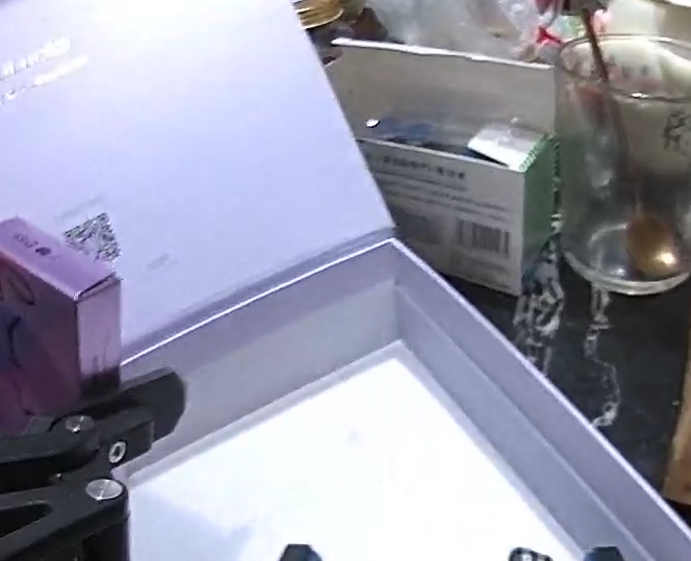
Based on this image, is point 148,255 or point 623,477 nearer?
point 623,477

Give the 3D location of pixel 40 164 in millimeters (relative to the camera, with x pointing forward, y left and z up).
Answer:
(231, 121, 49)

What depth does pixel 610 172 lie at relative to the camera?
295 mm

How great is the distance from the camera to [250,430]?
0.259 m

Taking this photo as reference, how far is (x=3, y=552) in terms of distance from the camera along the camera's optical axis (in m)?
0.084

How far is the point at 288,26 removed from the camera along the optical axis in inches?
10.18

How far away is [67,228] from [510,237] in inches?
7.38

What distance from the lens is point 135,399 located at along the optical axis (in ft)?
0.509

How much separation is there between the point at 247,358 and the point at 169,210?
0.066m

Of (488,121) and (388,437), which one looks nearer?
(388,437)

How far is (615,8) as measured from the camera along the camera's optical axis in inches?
12.41

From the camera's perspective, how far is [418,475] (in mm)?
229

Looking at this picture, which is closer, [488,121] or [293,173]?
[293,173]

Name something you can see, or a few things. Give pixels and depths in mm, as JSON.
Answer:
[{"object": "spoon", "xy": [653, 245], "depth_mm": 287}, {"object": "small carton", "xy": [466, 180], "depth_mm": 277}, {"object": "white gift box", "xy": [549, 399], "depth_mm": 184}]

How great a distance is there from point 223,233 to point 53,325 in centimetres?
10.6

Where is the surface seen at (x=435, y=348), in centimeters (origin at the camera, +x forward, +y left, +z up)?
(25.1, -3.6, -2.7)

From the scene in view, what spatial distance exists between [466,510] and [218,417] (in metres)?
0.109

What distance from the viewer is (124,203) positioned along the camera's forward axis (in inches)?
9.25
